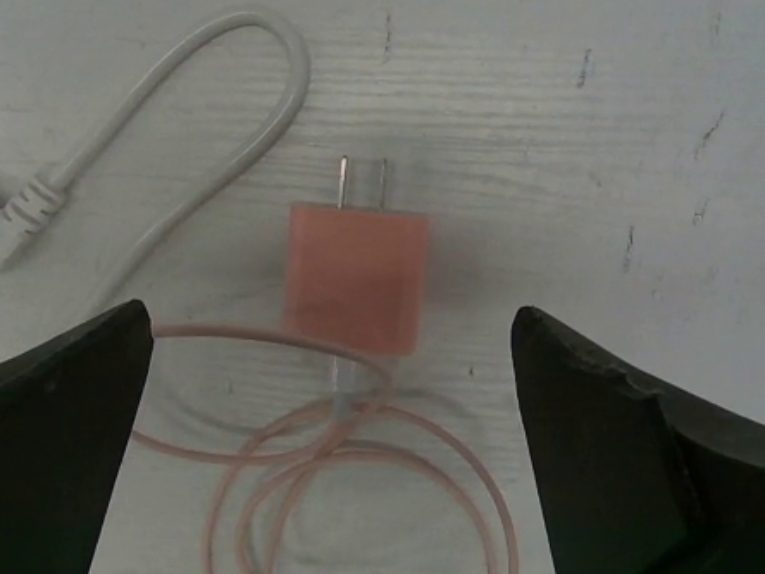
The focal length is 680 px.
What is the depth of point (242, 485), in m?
0.237
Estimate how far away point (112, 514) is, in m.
0.241
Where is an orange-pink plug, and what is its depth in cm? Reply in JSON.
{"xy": [354, 259], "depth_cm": 20.1}
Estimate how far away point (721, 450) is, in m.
0.073
